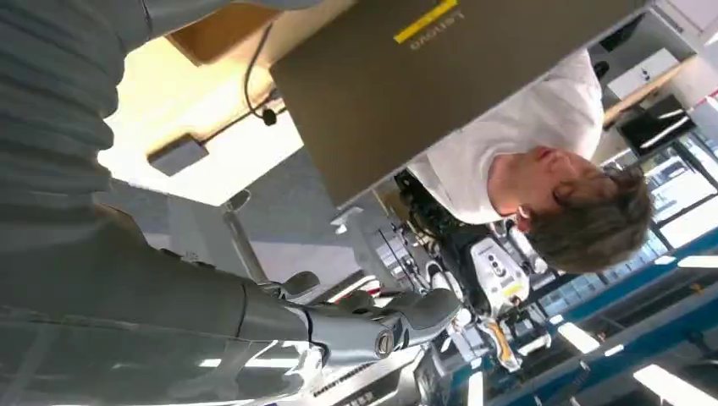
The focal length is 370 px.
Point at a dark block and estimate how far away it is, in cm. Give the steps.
Location: (176, 154)
Opposite edges: (155, 168), (202, 142)
Span in the image = √((202 - 155)² + (168 - 142)²) = 54 px
Actual span ≈ 7.4 cm
Depth = focal length × actual span / span in the image = 370 × 7.4 / 54 = 50.7 cm
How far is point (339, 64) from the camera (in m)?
0.42
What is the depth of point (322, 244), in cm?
433.3
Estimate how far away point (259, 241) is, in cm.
320.1
